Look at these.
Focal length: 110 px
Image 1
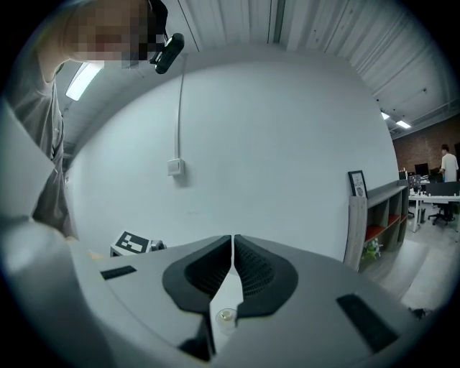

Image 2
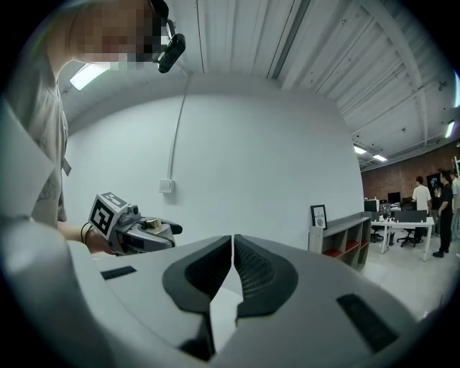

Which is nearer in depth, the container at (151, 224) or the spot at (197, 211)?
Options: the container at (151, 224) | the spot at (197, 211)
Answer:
the container at (151, 224)
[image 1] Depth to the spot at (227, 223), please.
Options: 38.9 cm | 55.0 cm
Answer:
55.0 cm
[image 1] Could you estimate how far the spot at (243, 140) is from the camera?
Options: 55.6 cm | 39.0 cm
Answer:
55.6 cm
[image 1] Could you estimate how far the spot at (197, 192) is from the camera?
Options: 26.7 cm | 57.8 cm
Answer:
57.8 cm
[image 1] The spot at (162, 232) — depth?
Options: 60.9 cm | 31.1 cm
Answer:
60.9 cm
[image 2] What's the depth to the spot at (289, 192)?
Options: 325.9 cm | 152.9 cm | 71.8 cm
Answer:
71.8 cm
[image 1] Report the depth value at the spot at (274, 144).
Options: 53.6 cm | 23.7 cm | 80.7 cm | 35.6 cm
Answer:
53.6 cm
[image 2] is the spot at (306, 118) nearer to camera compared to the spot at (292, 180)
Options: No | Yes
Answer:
No
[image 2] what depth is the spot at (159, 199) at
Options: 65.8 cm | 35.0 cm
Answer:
65.8 cm
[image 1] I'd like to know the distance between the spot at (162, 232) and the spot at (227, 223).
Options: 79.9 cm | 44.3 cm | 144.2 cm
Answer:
44.3 cm
